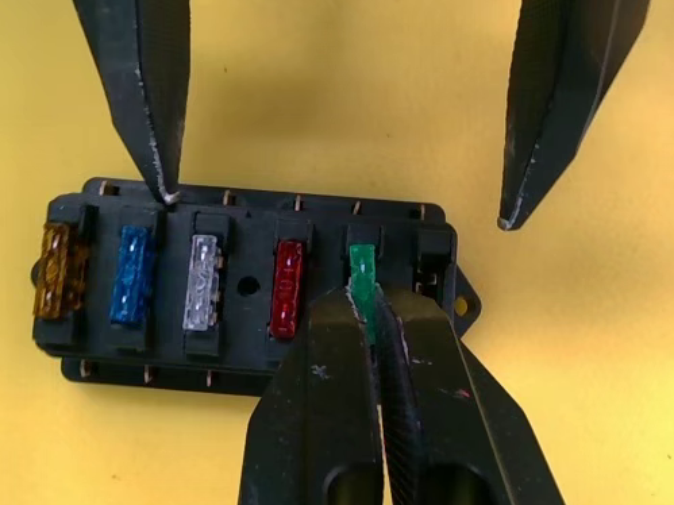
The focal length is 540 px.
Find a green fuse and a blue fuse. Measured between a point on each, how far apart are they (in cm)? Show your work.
Green fuse: pixel (359, 272), depth ≈ 10.8 cm
Blue fuse: pixel (134, 292), depth ≈ 11.1 cm
Offset in the image plane ≈ 4.7 cm
Depth offset = 11.1 - 10.8 = 0.3 cm
Total distance = sqrt(offset in the image plane^2 + depth offset^2) = sqrt(4.7^2 + 0.3^2) = 4.7 cm
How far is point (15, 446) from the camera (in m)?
0.13
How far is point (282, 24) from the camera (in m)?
0.15
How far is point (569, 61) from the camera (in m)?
0.09
